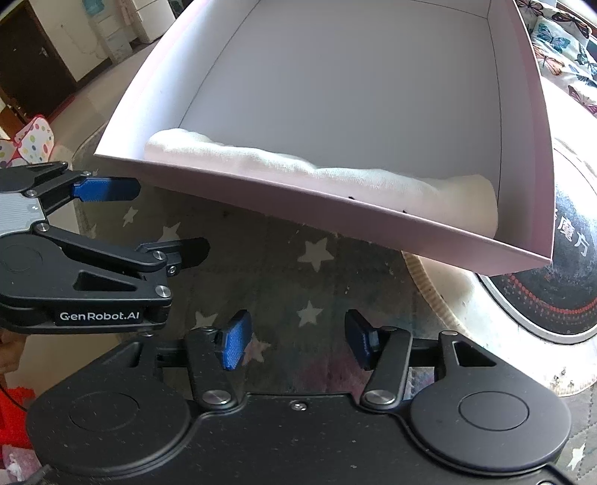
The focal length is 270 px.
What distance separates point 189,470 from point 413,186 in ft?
0.485

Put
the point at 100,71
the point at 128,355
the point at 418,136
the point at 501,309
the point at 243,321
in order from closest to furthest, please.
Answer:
the point at 128,355, the point at 243,321, the point at 501,309, the point at 418,136, the point at 100,71

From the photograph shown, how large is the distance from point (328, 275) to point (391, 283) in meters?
0.043

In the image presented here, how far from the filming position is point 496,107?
0.603ft

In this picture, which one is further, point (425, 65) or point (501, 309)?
point (425, 65)

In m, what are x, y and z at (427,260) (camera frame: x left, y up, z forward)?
(-0.091, -0.010, 0.180)

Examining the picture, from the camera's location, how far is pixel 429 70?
209 mm

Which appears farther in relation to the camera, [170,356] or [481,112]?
[481,112]

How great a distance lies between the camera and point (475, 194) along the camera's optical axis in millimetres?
127

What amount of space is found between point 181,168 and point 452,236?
0.146 meters

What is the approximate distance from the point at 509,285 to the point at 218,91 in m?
0.332

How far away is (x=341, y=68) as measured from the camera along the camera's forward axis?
0.762 feet

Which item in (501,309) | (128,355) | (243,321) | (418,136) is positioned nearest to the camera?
(128,355)

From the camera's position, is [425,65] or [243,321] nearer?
[243,321]

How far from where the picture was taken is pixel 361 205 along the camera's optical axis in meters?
0.119

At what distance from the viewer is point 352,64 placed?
0.756 ft

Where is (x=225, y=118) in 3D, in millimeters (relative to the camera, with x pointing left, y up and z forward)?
(70, 126, 253)

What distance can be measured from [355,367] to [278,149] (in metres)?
0.180

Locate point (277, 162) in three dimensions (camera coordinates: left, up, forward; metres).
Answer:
(0.011, 0.048, 0.157)

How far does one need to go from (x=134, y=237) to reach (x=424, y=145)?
0.894 feet

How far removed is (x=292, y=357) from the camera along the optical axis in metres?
0.167

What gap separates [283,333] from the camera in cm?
17.5

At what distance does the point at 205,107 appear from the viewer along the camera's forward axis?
0.265 m
